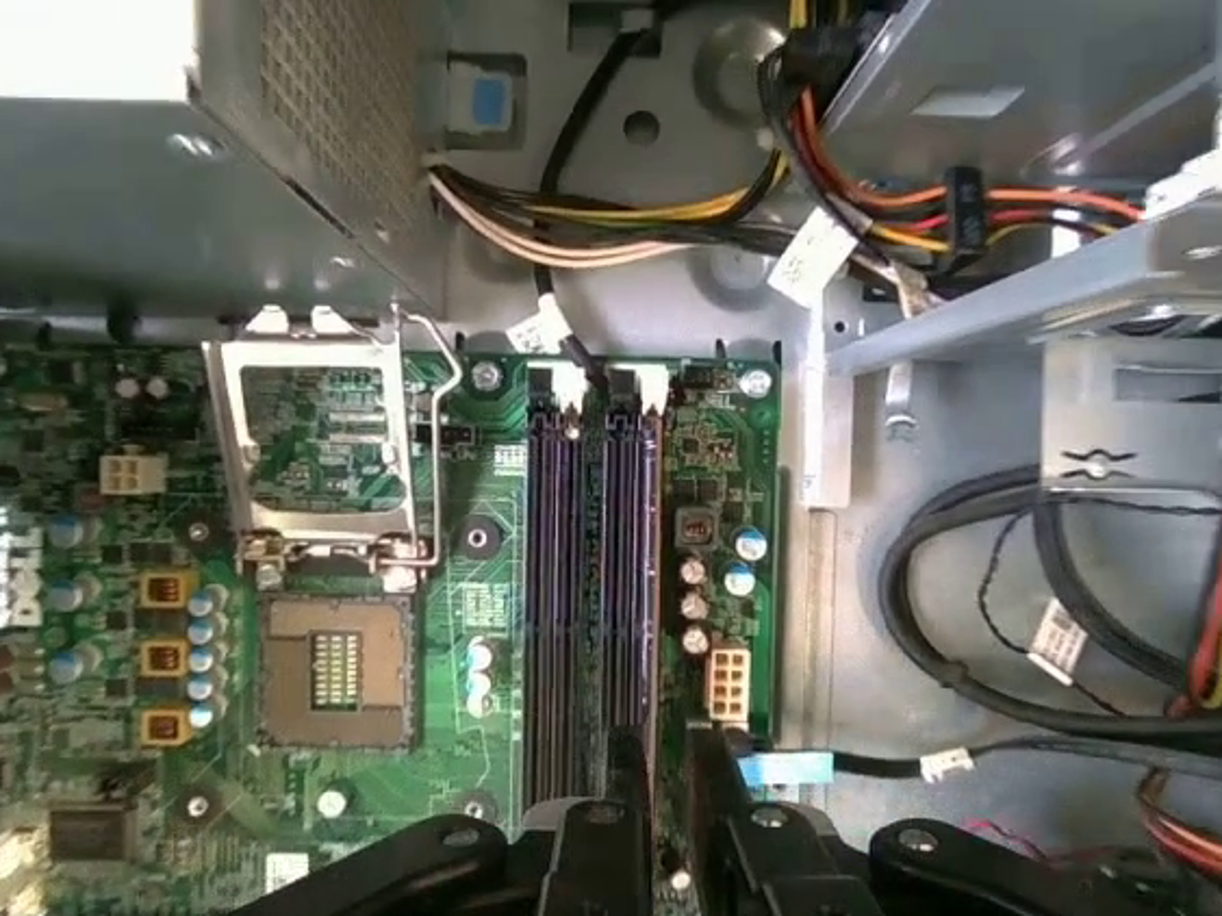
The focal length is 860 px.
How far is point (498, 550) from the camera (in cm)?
23.0
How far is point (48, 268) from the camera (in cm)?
17.1
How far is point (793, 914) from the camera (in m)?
0.084
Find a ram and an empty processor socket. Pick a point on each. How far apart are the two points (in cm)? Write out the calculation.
Ram: at (621, 589), depth ~ 22.6 cm
Empty processor socket: at (337, 665), depth ~ 23.0 cm
Gap in the image plane ~ 7.9 cm
Depth gap = 23.0 - 22.6 = 0.4 cm
Total distance = sqrt(gap in the image plane**2 + depth gap**2) = sqrt(7.9**2 + 0.4**2) = 7.9 cm
